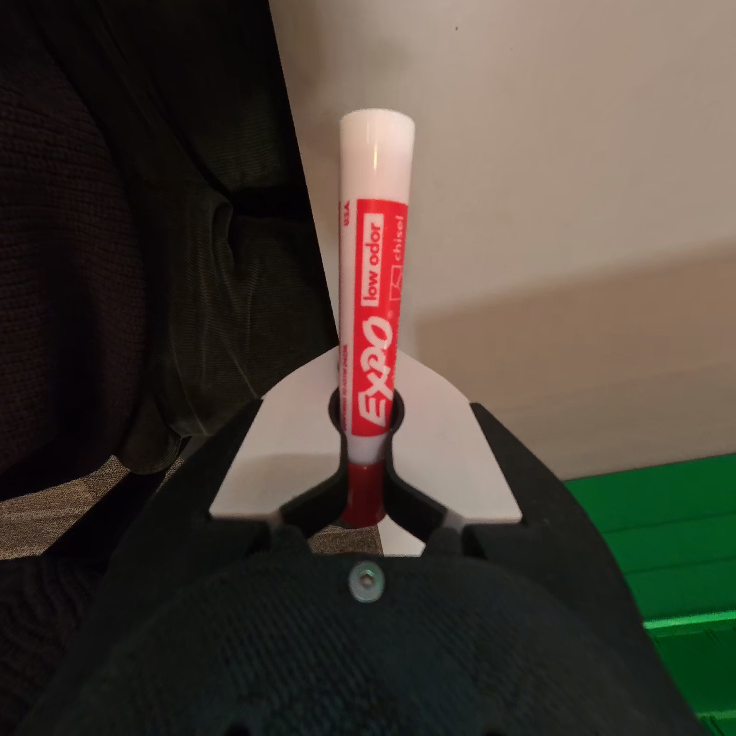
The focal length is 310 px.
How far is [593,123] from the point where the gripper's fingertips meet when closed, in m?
0.17

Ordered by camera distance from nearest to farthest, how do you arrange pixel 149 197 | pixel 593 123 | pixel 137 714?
pixel 137 714 < pixel 593 123 < pixel 149 197

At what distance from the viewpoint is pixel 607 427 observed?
21.5 cm

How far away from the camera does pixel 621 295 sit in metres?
0.19

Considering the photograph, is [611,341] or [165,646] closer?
[165,646]

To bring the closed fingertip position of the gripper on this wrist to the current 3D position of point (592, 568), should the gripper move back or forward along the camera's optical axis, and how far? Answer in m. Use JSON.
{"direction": "back", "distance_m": 0.089}

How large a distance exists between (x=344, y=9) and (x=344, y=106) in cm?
3.8

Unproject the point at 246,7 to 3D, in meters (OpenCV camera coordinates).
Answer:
(-0.080, -0.238, 0.204)

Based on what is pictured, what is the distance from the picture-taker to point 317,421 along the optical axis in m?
0.09

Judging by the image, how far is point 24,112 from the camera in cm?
14.8

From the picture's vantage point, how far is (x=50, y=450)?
0.738ft

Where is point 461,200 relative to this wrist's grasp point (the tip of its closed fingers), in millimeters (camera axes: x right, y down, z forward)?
(53, -87, 27)

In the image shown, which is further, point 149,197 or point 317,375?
point 149,197

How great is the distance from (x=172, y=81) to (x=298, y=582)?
310mm

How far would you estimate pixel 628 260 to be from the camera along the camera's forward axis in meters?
0.18

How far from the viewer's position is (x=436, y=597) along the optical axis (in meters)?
0.05

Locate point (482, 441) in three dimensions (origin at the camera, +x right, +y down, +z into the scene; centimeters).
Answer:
(3.1, 2.0, 8.3)

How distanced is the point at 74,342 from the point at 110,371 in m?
0.03

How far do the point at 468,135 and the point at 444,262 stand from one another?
0.06 meters

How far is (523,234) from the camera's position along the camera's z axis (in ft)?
0.58

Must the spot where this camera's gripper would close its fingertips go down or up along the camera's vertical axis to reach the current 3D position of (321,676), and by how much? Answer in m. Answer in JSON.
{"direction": "down", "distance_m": 0.048}

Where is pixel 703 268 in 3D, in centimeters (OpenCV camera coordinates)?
(19.6, -5.8, 18.0)

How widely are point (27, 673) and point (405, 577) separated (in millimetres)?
233

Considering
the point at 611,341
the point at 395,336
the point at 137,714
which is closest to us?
the point at 137,714

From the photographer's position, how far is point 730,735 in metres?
0.22

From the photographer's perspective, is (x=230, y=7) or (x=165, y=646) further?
(x=230, y=7)

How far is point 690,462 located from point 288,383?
0.28 meters
